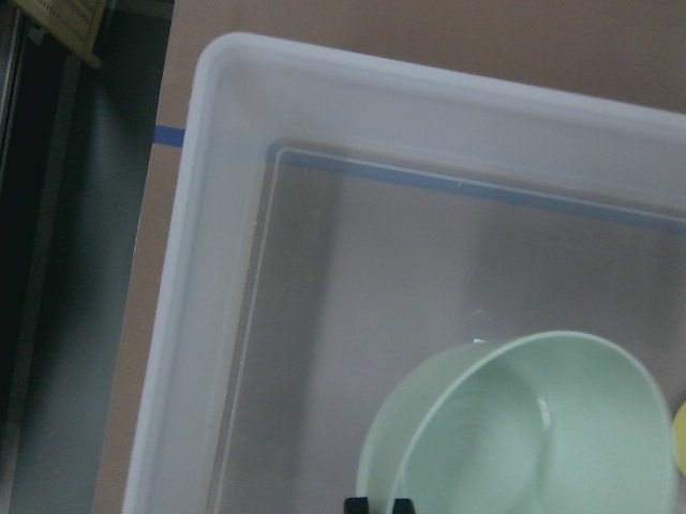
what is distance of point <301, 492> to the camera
~270 mm
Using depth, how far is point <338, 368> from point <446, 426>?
~66 mm
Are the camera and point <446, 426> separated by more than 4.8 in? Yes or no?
yes
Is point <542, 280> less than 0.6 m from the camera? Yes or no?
yes
